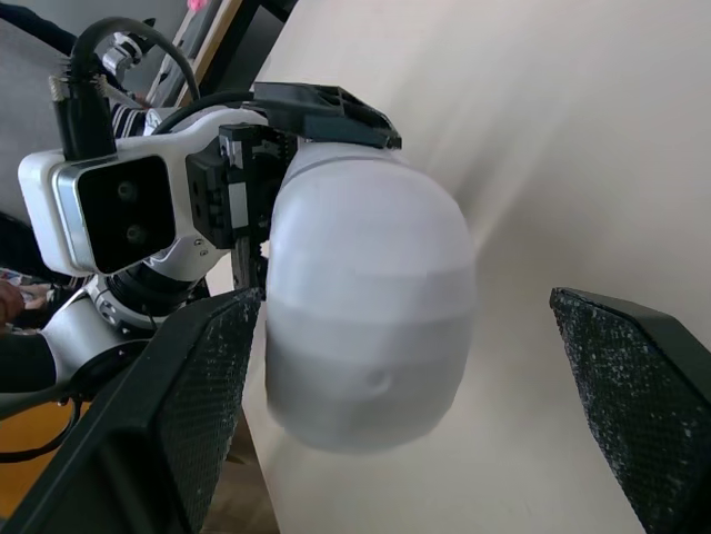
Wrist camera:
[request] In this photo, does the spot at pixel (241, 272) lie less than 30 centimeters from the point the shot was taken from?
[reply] yes
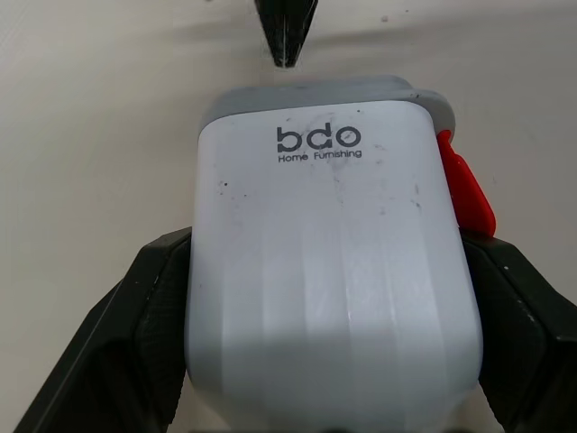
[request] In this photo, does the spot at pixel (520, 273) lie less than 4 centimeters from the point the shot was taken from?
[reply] no
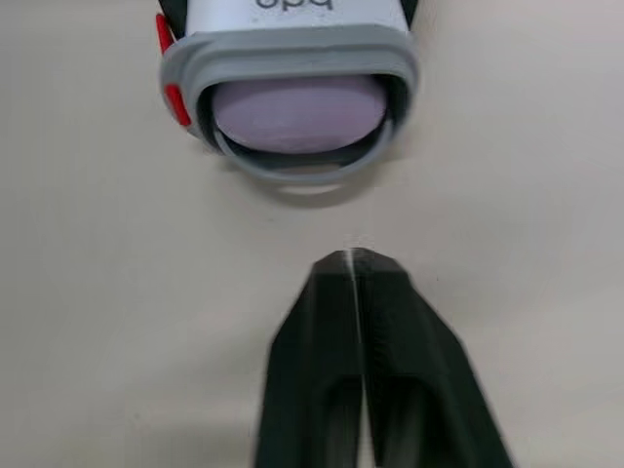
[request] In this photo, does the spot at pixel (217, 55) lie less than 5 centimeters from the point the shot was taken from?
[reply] no
